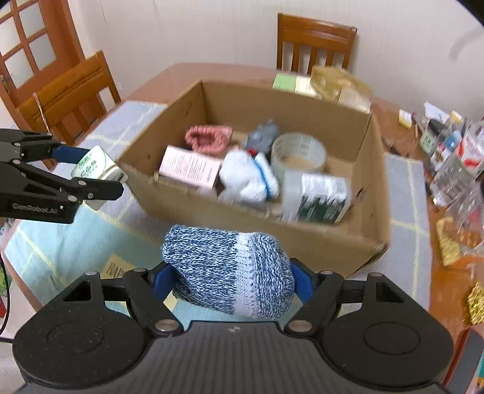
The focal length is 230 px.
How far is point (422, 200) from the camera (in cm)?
30.1
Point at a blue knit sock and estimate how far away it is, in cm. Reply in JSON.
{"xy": [227, 270], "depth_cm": 10.8}
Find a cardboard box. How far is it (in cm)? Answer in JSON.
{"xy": [302, 239], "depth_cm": 19.0}
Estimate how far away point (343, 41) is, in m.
0.75
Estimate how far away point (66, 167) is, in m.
0.39
